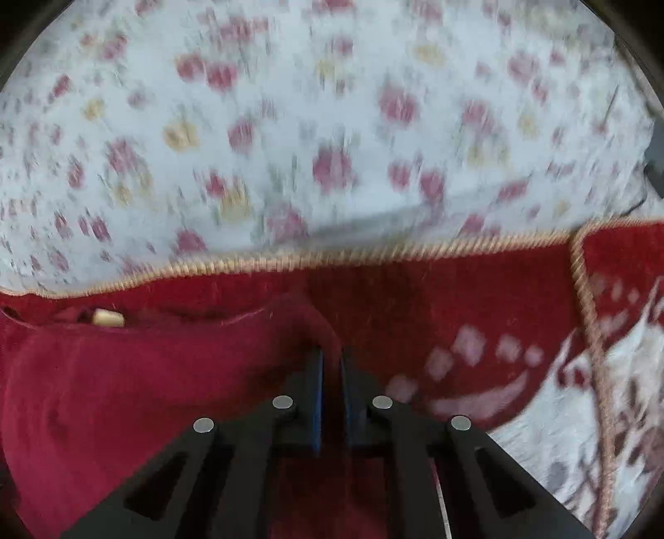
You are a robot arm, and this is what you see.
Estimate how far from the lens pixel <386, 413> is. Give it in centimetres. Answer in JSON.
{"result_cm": 7.1}
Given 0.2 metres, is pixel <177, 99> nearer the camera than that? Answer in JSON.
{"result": true}
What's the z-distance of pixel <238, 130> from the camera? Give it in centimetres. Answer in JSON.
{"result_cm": 12.3}
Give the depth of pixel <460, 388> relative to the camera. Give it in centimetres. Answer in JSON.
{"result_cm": 13.6}
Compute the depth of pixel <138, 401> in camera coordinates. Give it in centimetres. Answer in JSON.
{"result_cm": 11.2}
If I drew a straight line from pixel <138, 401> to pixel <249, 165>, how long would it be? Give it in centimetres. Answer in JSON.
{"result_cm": 16.0}
